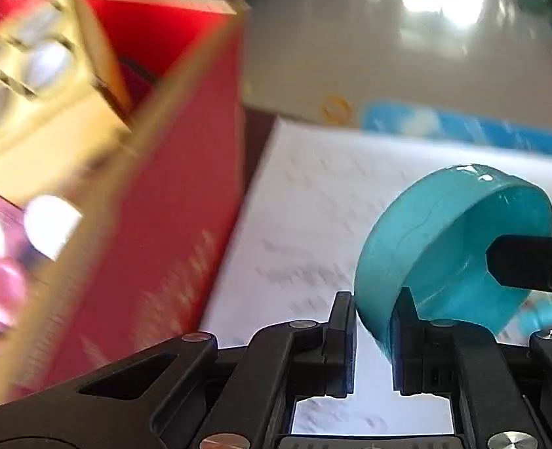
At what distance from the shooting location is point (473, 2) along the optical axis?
93.52 inches

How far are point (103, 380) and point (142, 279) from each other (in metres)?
0.210

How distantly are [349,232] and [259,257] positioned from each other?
0.311ft

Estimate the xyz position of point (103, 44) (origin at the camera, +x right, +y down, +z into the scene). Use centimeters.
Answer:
(-11.3, -10.9, 28.2)

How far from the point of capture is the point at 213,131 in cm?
35.5

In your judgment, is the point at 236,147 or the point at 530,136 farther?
the point at 530,136

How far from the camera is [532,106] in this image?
1597 millimetres

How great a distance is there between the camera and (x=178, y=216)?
1.067 ft

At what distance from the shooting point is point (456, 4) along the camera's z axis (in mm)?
2318

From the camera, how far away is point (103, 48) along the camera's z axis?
28.2 centimetres

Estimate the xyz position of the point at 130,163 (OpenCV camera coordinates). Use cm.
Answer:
(-7.3, -2.8, 23.4)

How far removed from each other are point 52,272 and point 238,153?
0.927 feet

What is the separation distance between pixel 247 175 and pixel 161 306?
0.857 ft

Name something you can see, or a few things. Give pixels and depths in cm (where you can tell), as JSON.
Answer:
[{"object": "teal half-sphere bowl", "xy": [434, 245]}, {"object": "gold cardboard insert", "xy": [35, 88], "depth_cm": 24.4}, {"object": "red cardboard box", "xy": [179, 199], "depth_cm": 32.1}]

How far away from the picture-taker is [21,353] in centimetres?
16.6

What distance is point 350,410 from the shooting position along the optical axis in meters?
0.359

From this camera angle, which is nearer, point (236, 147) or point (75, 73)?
point (75, 73)
